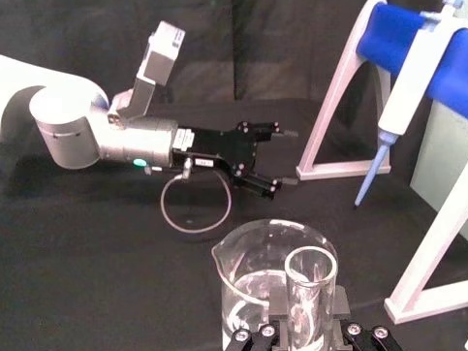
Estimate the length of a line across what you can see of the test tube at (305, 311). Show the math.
Real span ≈ 1.6 cm
Endpoints: (288, 311), (331, 311)
Apparent span = 331 − 288 = 43 px
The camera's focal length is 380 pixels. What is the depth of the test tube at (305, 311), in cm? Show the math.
Depth = focal length × real span ÷ apparent span = 380 × 1.6 ÷ 43 = 14.1 cm
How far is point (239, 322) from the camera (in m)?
0.280
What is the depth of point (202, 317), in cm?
38.4
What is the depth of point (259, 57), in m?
0.859
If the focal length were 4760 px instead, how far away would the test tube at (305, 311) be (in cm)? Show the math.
Depth = focal length × real span ÷ apparent span = 4760 × 1.6 ÷ 43 = 177.1 cm
